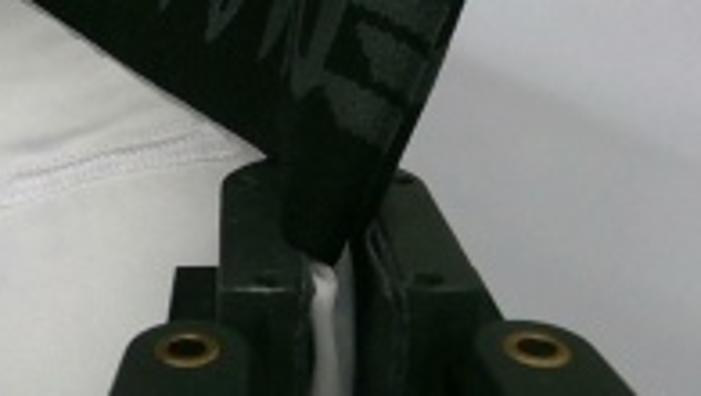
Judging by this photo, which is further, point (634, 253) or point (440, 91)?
point (440, 91)

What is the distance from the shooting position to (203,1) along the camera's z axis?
0.363 feet

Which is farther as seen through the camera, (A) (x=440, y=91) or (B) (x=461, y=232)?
(A) (x=440, y=91)

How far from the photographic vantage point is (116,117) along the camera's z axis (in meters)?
0.141

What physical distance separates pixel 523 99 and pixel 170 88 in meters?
0.119

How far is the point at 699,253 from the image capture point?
192mm

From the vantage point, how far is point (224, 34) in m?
0.110

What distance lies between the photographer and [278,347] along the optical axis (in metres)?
0.076

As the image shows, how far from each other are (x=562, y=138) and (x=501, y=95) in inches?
0.78

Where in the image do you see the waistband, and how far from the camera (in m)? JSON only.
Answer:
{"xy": [336, 34], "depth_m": 0.082}

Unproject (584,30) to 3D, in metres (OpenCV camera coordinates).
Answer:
(0.065, -0.048, 0.231)

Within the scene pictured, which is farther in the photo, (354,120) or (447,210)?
(447,210)

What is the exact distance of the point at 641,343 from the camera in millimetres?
178

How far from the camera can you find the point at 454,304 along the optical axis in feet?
0.249

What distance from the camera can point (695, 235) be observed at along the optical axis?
19.5 centimetres

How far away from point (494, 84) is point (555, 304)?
0.065 metres

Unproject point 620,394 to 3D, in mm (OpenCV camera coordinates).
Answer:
(21, 15, 66)

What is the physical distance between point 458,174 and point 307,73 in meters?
0.120
